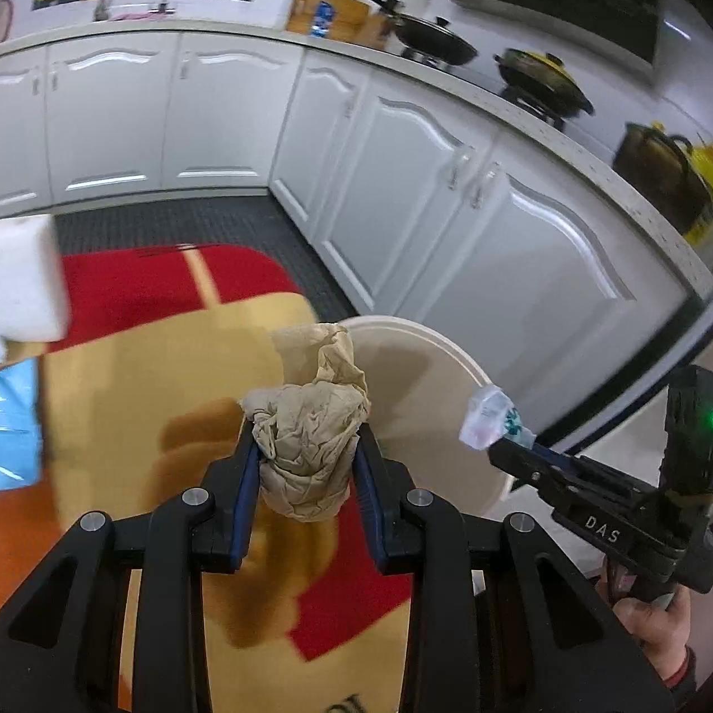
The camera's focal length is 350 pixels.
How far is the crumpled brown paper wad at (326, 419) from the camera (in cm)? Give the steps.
Real size ≈ 4.0 cm
Opposite edges: (254, 436), (370, 409)
Apparent size = √((370 − 254)² + (436 − 409)²) = 119 px
Depth = focal length × real size ÷ apparent size = 350 × 4.0 ÷ 119 = 11.8 cm
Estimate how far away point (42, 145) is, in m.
0.781
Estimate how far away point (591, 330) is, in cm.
42.4
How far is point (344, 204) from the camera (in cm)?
97.0
